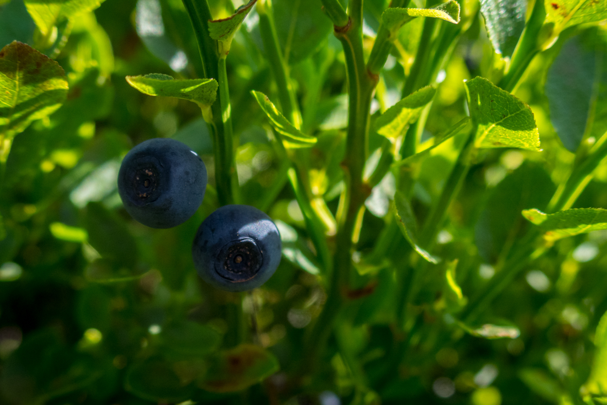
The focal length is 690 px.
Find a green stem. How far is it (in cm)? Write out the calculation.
Position in the image: (227, 140)
Endpoints: (222, 56), (230, 203)
Size in the image = √((230 - 222)² + (203 - 56)²) = 147 px
True size ≈ 1.3 cm
Depth = focal length × true size / size in the image = 690 × 1.3 / 147 = 6.1 cm
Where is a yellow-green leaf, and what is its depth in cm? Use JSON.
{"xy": [239, 368], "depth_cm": 7.8}
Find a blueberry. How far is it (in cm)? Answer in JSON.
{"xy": [161, 182], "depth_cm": 6.0}
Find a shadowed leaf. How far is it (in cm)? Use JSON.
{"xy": [176, 88], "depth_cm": 5.3}
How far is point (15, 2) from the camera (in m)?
0.076
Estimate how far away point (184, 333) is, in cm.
8.0
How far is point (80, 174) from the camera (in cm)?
8.8
